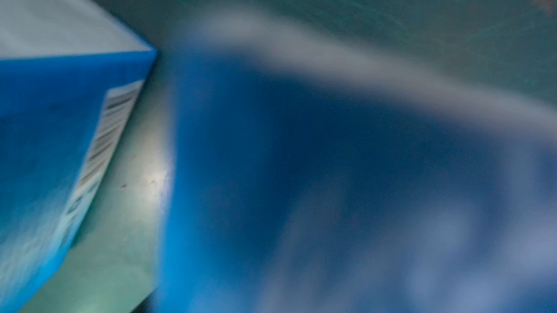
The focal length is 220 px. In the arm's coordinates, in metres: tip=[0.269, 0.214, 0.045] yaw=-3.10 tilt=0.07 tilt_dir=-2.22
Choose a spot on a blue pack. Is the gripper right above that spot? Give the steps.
Blue pack: at (61, 65)
Spot straight below the gripper: (279, 228)
Offset right in the picture ≈ -0.048 m
Offset up in the picture ≈ 0.083 m
Picture right, in the arm's axes = (cos(yaw), sin(yaw)) = (cos(-3.10), sin(-3.10)) = (-0.999, -0.042)
Picture up, in the arm's axes = (-sin(yaw), cos(yaw)) = (0.042, -0.999)
Move = offset right · picture right + offset up · picture up = -0.048 · (-0.999, -0.042) + 0.083 · (0.042, -0.999) = (0.051, -0.081) m
Target = tip + move = (0.269, 0.214) + (0.051, -0.081) = (0.320, 0.133) m
Length of the move = √(0.051² + (-0.081)²) = 0.096 m
Lined up (within 0.02 m)? 0.096 ≥ 0.02, so no
